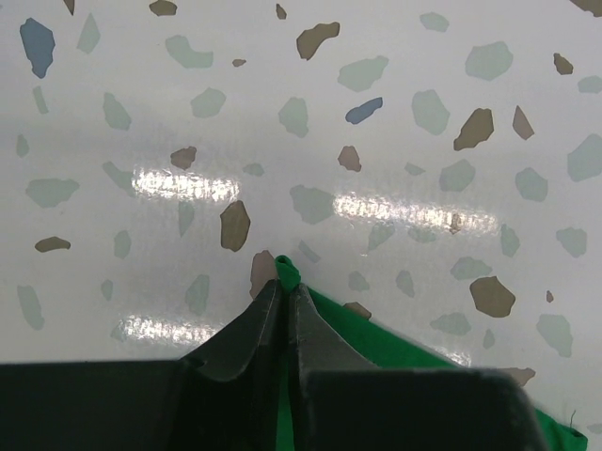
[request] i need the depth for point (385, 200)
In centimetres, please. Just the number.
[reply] 15.0
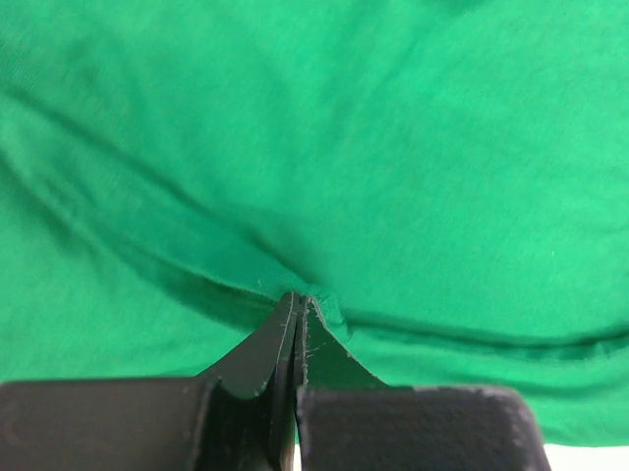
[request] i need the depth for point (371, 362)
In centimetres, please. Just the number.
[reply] 23.3
